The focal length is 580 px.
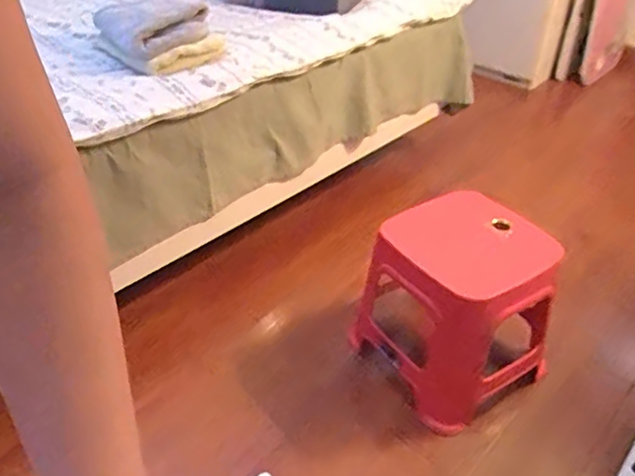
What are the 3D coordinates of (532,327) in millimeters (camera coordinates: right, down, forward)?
(416, 173, 1117)

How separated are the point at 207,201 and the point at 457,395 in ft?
1.824

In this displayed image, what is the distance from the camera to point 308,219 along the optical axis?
1.731 metres

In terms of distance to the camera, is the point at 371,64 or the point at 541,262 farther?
the point at 371,64

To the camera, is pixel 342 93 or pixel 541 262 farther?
pixel 342 93

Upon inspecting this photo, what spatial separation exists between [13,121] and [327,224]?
143.2 centimetres

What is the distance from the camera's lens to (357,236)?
1.636 metres

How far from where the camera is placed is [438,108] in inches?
65.81

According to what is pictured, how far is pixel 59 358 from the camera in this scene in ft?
0.935

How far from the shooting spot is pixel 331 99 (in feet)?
4.032

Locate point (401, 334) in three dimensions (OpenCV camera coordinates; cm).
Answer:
(14.8, 17.1, 101.8)

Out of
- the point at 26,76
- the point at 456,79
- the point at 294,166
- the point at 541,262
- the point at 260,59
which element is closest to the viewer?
the point at 26,76

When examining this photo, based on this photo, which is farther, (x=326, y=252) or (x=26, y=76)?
(x=326, y=252)

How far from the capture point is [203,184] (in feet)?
3.436

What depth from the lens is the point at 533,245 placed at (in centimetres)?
96.6

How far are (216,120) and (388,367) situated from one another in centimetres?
54.6

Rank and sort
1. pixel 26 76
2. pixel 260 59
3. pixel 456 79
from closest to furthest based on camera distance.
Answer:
1. pixel 26 76
2. pixel 260 59
3. pixel 456 79

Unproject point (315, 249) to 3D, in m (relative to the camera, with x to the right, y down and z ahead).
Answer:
(-0.005, 0.033, 1.636)

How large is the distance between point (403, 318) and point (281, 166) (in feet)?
1.411

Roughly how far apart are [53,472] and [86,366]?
0.171ft

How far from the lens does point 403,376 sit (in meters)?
1.025

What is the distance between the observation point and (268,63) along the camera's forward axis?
108.5 cm

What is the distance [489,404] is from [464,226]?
12.75 inches
